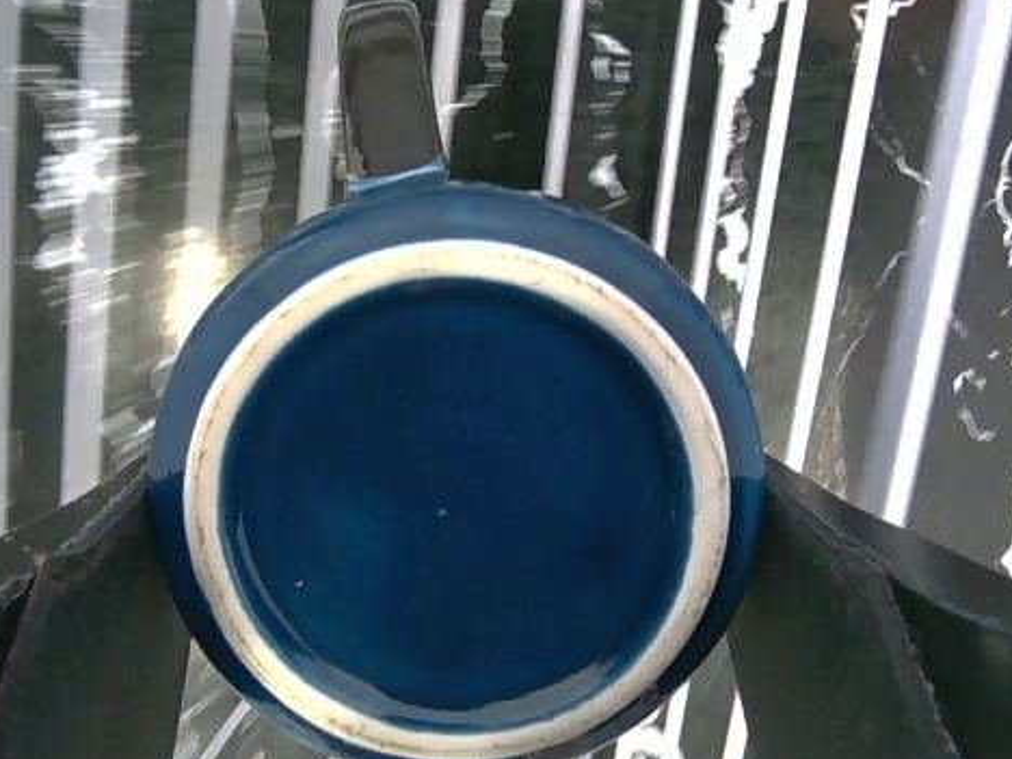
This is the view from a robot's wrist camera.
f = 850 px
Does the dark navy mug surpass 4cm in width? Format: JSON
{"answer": true}
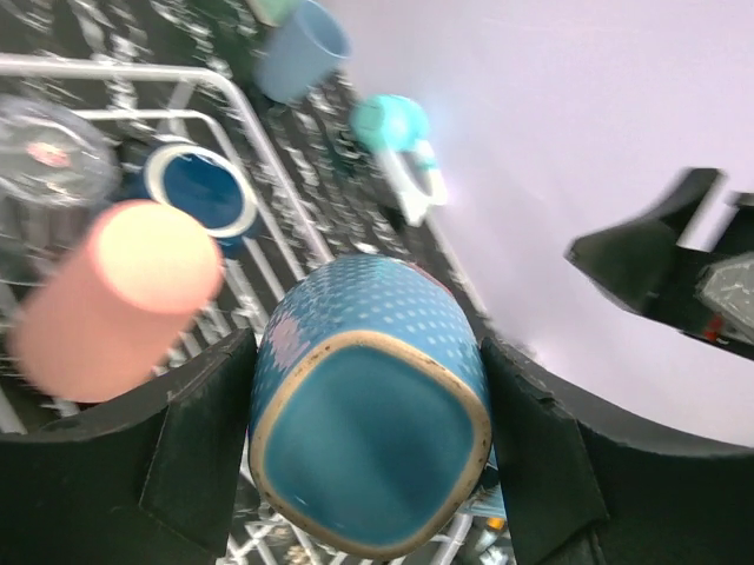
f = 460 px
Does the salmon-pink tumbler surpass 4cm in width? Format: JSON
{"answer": true}
